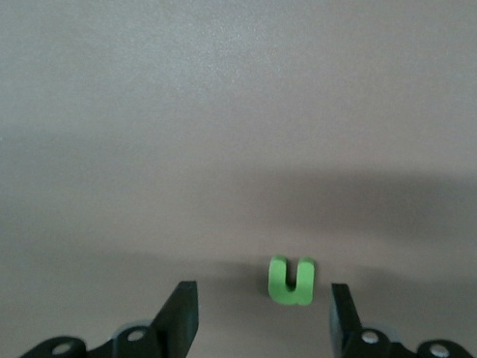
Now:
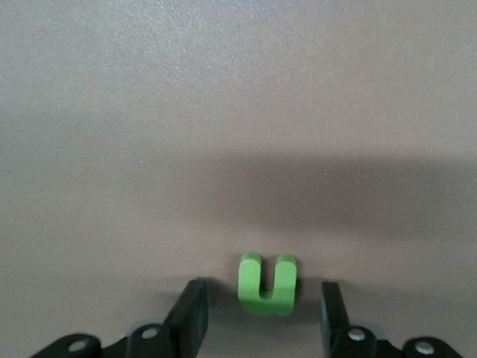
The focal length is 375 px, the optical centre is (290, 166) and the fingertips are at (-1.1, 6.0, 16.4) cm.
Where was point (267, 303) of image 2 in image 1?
[291, 293]
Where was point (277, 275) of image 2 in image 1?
[299, 272]
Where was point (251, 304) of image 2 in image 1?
[278, 294]
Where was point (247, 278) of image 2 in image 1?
[275, 273]
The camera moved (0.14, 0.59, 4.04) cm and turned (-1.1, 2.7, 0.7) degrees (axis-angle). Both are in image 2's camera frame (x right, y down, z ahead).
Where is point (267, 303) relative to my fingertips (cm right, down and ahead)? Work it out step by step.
In image 1: (291, 293)
Lens distortion: small
Without the rotation = (291, 293) rotated by (1.1, -2.7, -0.7) degrees = (275, 285)
Parallax in y = 285 - 303 = -18 px
Pixels from centre = 285 - 166 = 119 px
Depth = (focal length * move down - pixels from centre * move ahead) / parallax = (375 * 0.59 - 119 * 4.04) / (-18) = (221.25 - 480.76) / (-18) = -259.51 / (-18) = 14.4 cm
Right of the camera = (x - centre x) * depth / focal length = (267 - 290) * 14.4 / 375 = -0.9 cm
Down from the camera = (y - centre y) * depth / focal length = (303 - 166) * 14.4 / 375 = 5.3 cm
Offset = (right, down, depth) - fingertips = (-0.9, 5.3, 14.4) - (-1.1, 6.0, 16.4) = (0.2, -0.7, -2.0) cm
Is that point where the fingertips would close? yes
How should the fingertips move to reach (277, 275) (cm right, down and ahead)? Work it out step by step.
In image 1: (299, 272)
Lens distortion: small
Without the rotation = (299, 272) rotated by (1.1, -2.7, -0.7) degrees = (283, 264)
Parallax in y = 264 - 275 = -11 px
Pixels from centre = 264 - 166 = 98 px
Depth = (focal length * move down - pixels from centre * move ahead) / parallax = (375 * 0.59 - 98 * 4.04) / (-11) = (221.25 - 395.92) / (-11) = -174.67 / (-11) = 15.9 cm
Right of the camera = (x - centre x) * depth / focal length = (277 - 290) * 15.9 / 375 = -0.6 cm
Down from the camera = (y - centre y) * depth / focal length = (275 - 166) * 15.9 / 375 = 4.6 cm
Offset = (right, down, depth) - fingertips = (-0.6, 4.6, 15.9) - (-1.1, 6.0, 16.4) = (0.5, -1.4, -0.5) cm
Is that point where the fingertips would close? maybe
